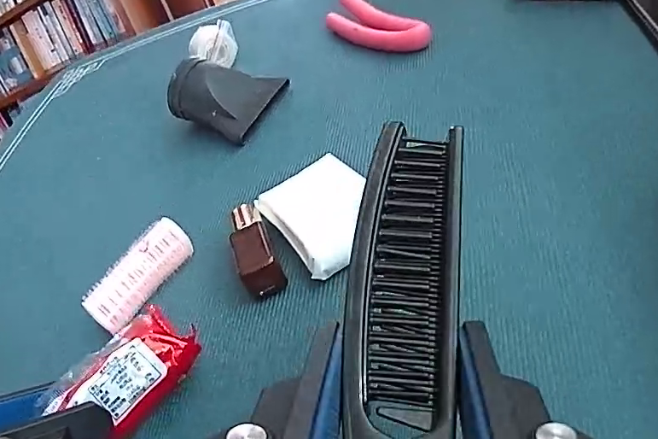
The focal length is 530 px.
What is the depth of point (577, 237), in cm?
22.7
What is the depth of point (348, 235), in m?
0.243
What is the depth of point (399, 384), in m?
0.106
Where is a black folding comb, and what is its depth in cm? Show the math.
Pixel: (409, 271)
Edges: (345, 304), (459, 306)
Span in the image = √((459 − 345)² + (306 − 304)²) = 114 px
Physical span ≈ 2.6 cm
Depth = focal length × physical span ÷ span in the image = 530 × 2.6 ÷ 114 = 12.1 cm
